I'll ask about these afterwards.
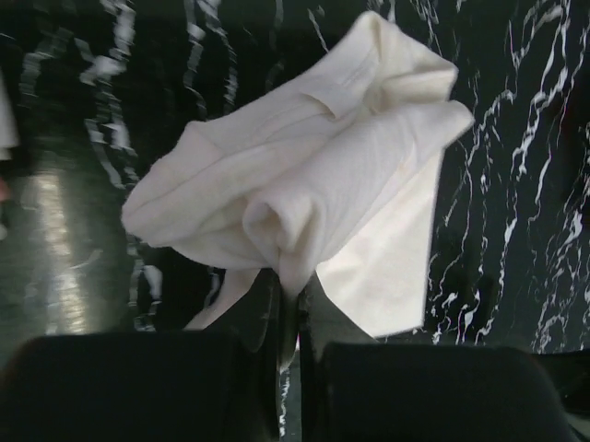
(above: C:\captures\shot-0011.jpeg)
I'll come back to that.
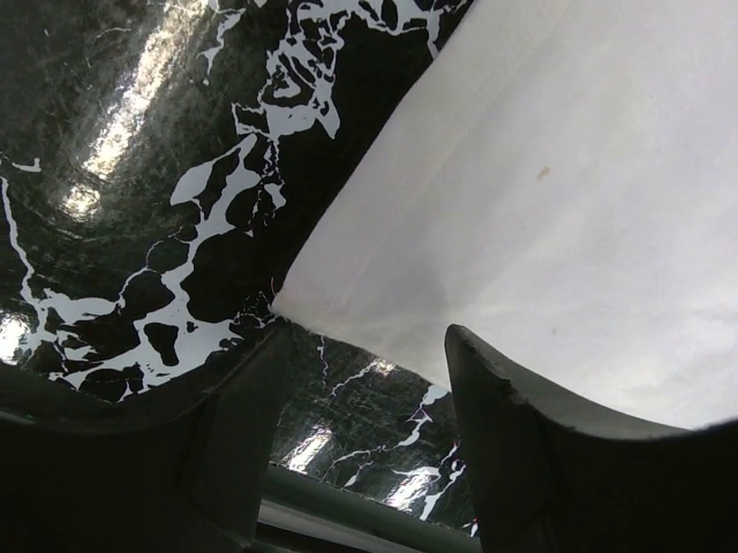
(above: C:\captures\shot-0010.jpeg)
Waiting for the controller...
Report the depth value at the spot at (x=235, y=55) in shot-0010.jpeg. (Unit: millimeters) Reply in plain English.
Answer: Close to 112 millimeters.
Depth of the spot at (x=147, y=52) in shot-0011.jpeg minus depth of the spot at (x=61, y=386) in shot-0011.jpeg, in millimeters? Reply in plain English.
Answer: It's 183 millimeters farther away.
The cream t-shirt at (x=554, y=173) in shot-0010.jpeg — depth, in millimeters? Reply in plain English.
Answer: It's 142 millimeters away.
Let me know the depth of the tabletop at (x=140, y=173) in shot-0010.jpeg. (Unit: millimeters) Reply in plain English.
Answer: Its depth is about 121 millimeters.
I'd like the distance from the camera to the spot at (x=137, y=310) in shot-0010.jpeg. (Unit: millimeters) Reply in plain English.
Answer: 139 millimeters, roughly.
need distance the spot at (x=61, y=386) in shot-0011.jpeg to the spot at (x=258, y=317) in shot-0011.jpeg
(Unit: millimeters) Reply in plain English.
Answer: ~57 millimeters
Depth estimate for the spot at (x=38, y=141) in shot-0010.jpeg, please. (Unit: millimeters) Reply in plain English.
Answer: 113 millimeters.
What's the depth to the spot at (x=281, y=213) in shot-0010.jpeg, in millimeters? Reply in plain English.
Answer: It's roughly 133 millimeters from the lens.
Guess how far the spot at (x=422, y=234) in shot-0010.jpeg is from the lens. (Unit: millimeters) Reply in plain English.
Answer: It's about 144 millimeters away.
